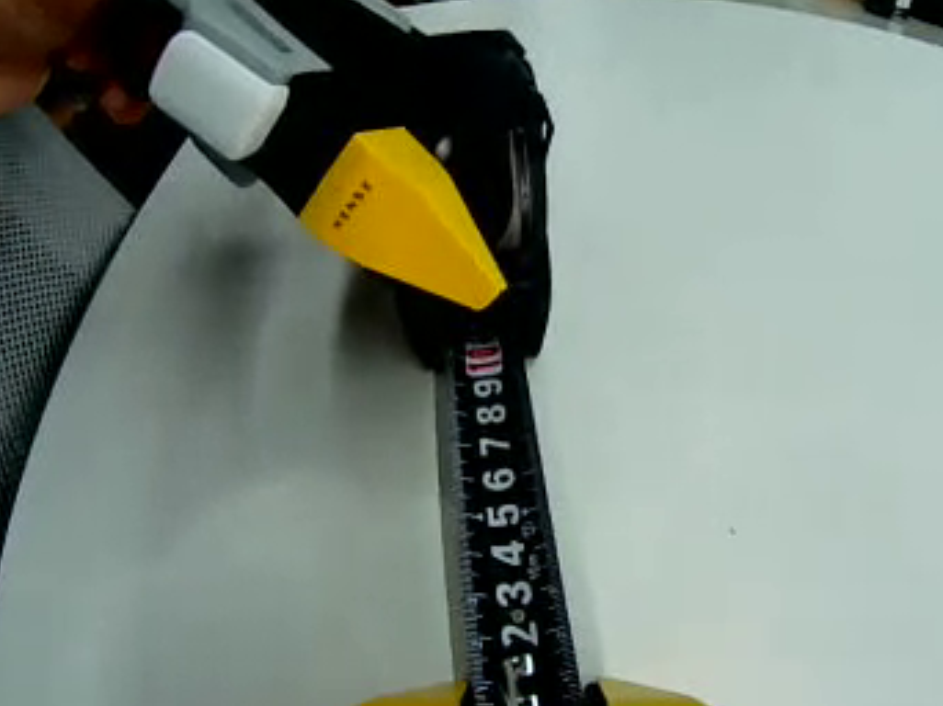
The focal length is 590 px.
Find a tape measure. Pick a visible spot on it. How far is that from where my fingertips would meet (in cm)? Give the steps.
Where the fingertips would meet: pixel (532, 677), depth ≈ 12.5 cm
Tape measure: pixel (508, 599), depth ≈ 12.6 cm
Ahead = object depth - fingertip depth = 12.6 - 12.5 = 0.1 cm
Right of the fingertips ≈ -0.5 cm
Down from the fingertips ≈ -2.0 cm
Distance = √(ahead² + right² + down²) = √(0.1² + (-0.5)² + (-2.0)²) = 2.1 cm
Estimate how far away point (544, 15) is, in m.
0.38
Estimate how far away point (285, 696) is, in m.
0.12
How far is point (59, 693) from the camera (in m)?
0.12
